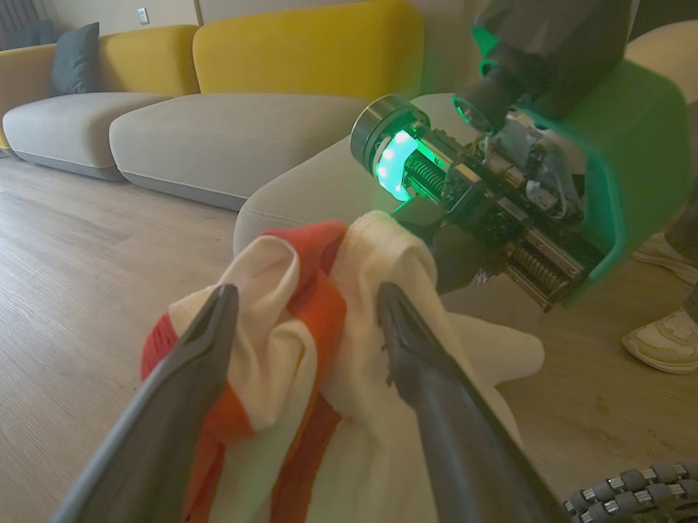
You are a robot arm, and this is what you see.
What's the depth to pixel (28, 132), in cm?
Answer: Around 181.9 cm
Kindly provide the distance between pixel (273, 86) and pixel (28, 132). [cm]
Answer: Around 149.0 cm
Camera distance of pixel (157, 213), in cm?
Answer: Around 142.8 cm
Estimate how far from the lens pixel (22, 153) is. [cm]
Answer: Around 200.4 cm
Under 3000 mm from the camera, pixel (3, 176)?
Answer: Yes
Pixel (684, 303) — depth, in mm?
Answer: Around 788 mm
